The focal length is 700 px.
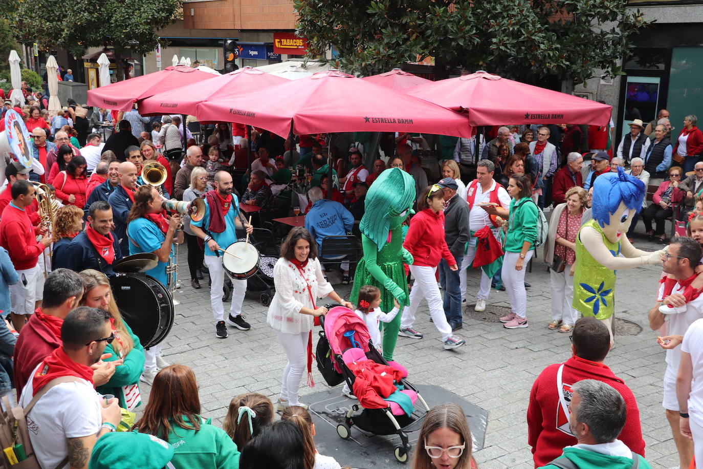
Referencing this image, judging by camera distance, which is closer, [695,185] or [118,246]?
[118,246]

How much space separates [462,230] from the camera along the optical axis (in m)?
8.32

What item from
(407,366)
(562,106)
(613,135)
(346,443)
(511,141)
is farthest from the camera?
(613,135)

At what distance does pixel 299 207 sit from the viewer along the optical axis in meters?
11.2

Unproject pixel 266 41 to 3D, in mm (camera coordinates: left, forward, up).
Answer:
(3938, 32344, 8983)

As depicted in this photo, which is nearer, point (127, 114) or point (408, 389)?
point (408, 389)

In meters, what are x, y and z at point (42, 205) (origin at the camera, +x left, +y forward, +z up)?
(3.37, 7.59, 0.32)

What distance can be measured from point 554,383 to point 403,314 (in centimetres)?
437

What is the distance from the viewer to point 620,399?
125 inches

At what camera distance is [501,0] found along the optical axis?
42.5ft

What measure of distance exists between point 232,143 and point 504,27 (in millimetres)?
6781

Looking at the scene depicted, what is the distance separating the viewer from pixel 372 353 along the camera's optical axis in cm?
593

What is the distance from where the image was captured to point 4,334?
18.7 feet

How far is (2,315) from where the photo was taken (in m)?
6.41

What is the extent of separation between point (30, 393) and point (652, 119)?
16266 millimetres

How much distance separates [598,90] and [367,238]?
12767mm

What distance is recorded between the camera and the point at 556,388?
380cm

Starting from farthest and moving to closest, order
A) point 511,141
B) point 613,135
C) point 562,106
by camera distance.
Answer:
point 613,135 > point 511,141 > point 562,106

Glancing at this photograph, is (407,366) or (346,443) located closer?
(346,443)

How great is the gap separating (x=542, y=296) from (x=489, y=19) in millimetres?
5959

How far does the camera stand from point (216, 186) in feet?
26.7

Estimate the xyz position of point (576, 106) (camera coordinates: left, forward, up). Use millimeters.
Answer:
(-3428, 10602, 1954)

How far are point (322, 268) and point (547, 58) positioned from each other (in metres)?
6.44
